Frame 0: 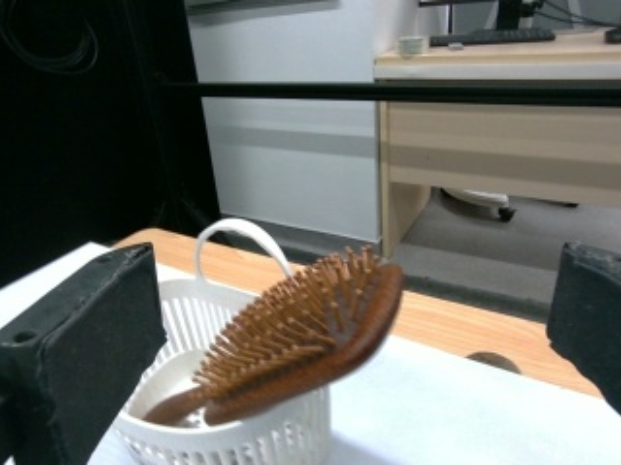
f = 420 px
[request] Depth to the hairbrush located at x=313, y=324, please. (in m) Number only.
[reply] 0.19
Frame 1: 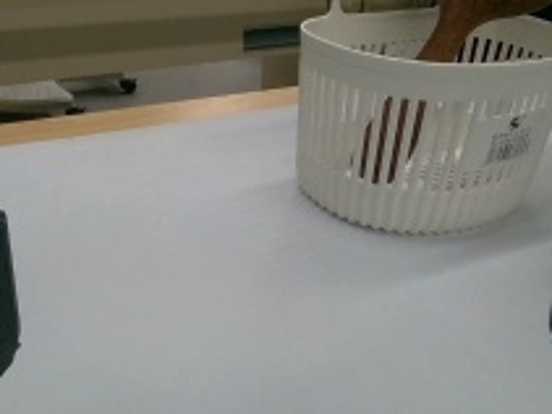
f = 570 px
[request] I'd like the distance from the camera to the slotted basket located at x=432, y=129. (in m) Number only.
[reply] 0.29
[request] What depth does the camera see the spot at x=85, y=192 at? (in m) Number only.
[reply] 0.35
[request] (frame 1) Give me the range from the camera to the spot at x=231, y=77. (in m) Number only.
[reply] 2.18
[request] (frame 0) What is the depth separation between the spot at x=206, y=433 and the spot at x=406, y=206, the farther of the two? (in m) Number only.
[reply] 1.49
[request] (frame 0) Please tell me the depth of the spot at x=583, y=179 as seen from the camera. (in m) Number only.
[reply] 1.18
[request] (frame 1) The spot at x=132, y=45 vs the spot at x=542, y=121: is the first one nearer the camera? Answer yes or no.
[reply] No.
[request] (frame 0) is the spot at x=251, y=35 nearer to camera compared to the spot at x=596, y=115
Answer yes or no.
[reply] No.
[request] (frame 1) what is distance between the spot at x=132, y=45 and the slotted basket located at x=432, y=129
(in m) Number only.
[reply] 1.29
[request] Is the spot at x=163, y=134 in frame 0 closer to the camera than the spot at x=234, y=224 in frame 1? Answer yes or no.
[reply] No.
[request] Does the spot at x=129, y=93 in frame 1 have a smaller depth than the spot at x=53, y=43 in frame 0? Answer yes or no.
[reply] No.
